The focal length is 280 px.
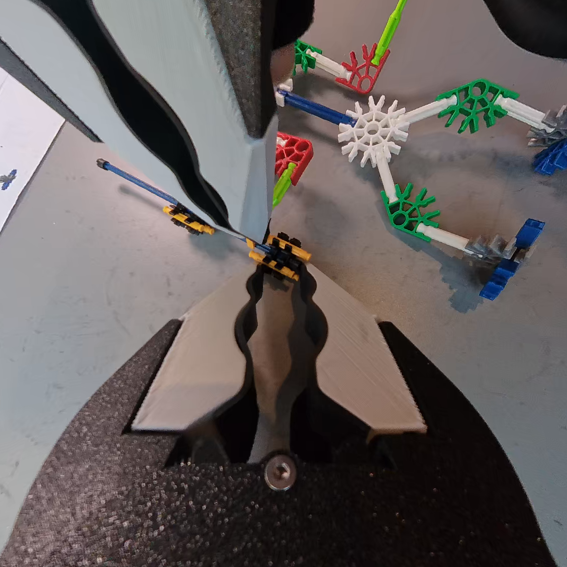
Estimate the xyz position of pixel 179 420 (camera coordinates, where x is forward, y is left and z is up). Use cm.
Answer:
(6.4, 2.4, -3.2)

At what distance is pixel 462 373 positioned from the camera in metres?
0.133

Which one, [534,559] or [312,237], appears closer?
[534,559]

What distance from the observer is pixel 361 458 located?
56 mm

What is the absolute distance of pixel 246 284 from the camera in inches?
4.50

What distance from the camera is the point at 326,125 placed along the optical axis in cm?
18.5

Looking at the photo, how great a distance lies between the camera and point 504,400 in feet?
0.420

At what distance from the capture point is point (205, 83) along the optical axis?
6.5cm

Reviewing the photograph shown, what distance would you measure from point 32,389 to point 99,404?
0.122 meters

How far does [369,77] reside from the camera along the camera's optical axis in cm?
18.1

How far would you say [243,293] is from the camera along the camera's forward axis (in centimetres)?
10.9

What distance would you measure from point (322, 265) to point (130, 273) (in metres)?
0.112

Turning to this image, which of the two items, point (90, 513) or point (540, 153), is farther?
point (540, 153)

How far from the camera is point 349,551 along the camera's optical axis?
1.61 inches

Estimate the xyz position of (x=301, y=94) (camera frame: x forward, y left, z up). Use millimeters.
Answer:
(195, -12, 128)

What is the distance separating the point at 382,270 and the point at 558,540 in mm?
135

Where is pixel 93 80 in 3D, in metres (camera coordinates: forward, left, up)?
(0.077, 0.050, 0.054)

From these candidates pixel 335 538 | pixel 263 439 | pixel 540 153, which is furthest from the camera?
pixel 540 153

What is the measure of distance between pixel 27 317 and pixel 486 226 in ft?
0.868

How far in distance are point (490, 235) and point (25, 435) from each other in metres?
0.266

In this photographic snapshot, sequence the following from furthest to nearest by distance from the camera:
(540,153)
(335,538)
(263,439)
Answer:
1. (540,153)
2. (263,439)
3. (335,538)

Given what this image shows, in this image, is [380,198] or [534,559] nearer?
[534,559]

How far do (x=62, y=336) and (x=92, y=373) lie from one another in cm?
2.9
